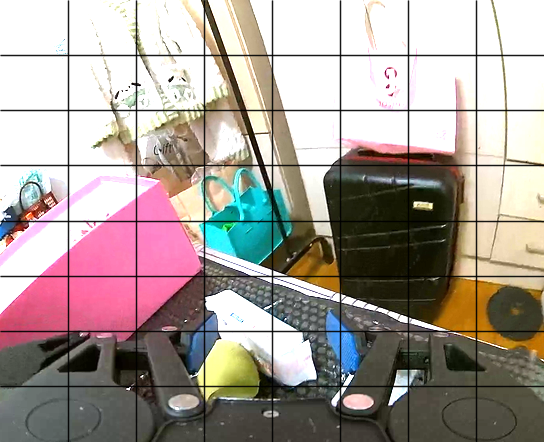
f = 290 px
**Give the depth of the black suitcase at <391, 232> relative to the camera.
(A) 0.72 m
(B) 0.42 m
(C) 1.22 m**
A

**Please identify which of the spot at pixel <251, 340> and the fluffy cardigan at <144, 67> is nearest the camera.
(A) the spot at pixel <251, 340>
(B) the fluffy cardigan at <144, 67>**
A

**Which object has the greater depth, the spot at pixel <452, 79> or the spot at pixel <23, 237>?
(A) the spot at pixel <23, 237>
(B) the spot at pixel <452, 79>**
B

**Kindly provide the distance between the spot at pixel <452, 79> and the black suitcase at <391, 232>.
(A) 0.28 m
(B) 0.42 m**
B

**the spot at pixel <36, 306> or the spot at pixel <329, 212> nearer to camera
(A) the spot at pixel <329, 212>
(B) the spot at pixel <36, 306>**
B

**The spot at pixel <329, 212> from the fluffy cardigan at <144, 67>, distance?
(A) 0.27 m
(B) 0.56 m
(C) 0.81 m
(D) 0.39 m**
C

